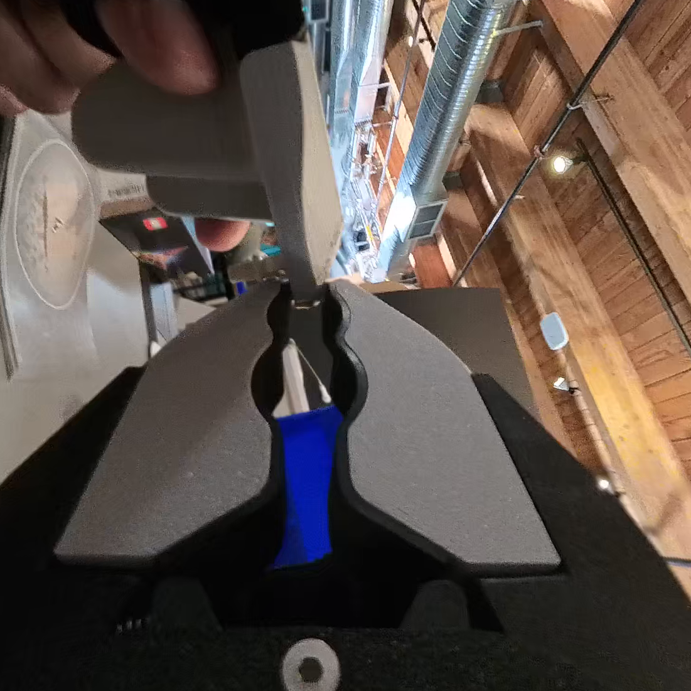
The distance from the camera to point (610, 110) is 2861 mm.
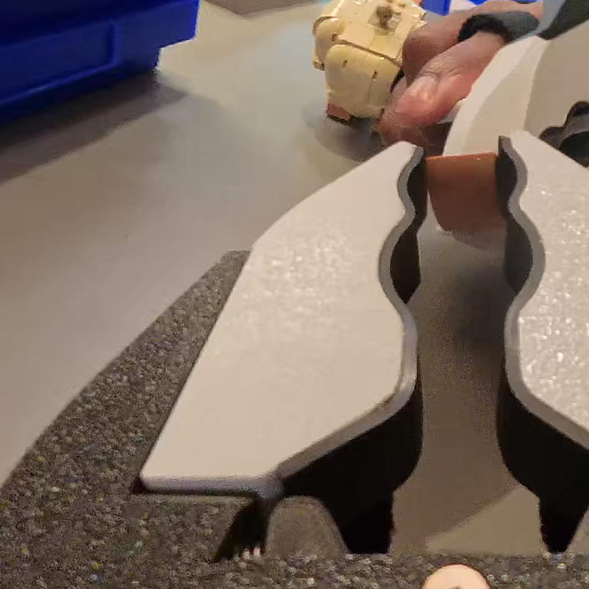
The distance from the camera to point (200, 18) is 462 mm.
